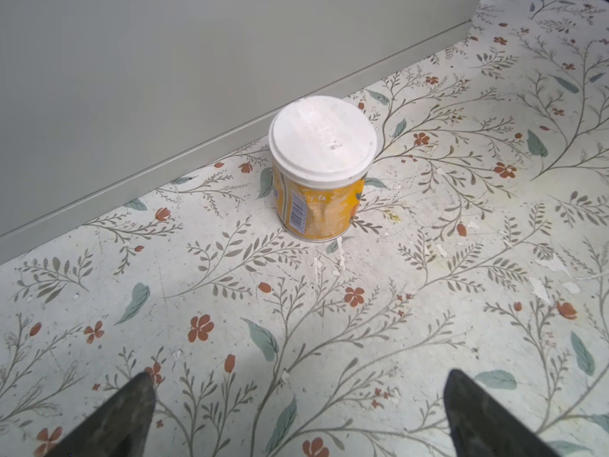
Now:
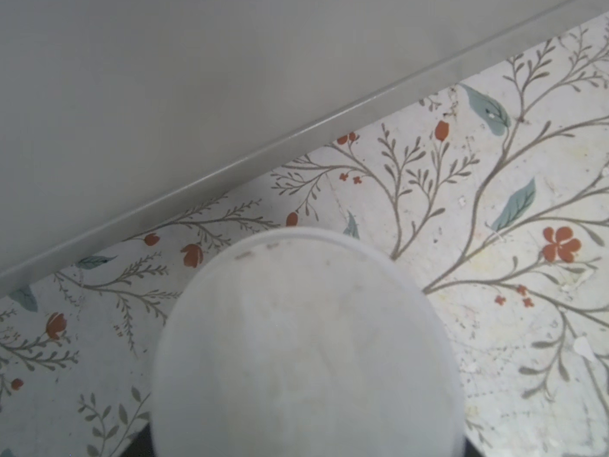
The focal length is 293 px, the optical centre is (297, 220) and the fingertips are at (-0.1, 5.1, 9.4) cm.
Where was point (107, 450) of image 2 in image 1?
[212, 265]
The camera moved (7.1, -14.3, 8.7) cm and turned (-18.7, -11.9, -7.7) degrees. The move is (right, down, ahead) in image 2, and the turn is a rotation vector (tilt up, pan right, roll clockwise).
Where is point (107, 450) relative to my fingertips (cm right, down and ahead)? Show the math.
Match in image 1: (212, 265)
Lens distortion: small
Without the rotation = (212, 265) rotated by (18.7, 11.9, 7.7) degrees = (276, 161)
Shift in y = 161 − 450 = -289 px
Pixels from centre = 161 − 220 = -59 px
Depth = (focal length × move down − pixels from centre × move ahead) / shift = (293 × (-14.3) − (-59) × 8.7) / (-289) = (-4189.9 − (-513.3)) / (-289) = -3676.6 / (-289) = 12.7 cm
Right of the camera ≈ -8.3 cm
Down from the camera ≈ 9.4 cm
From the fingertips = (right, down, depth) − fingertips = (-8.3, 9.4, 12.7) − (-0.1, 5.1, 9.4) = (-8.2, 4.3, 3.3) cm
Between the fingers? no
